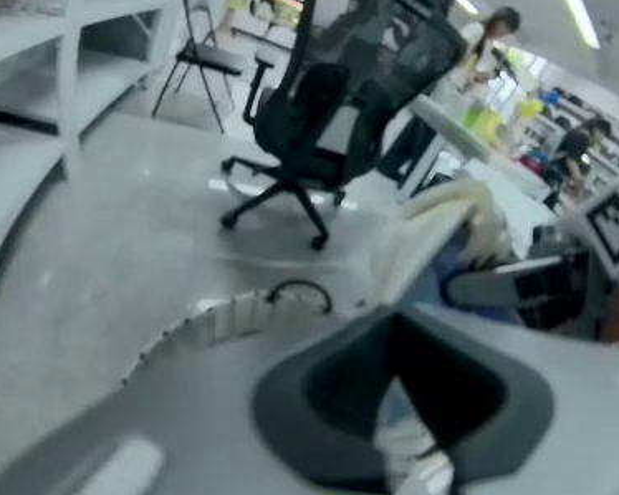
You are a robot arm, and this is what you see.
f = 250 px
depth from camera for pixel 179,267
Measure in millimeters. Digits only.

862

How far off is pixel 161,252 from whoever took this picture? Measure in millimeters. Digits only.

868

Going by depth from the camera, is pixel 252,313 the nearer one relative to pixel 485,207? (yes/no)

No.

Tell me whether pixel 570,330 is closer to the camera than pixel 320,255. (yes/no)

Yes.

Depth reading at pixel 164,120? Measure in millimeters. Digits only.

1324

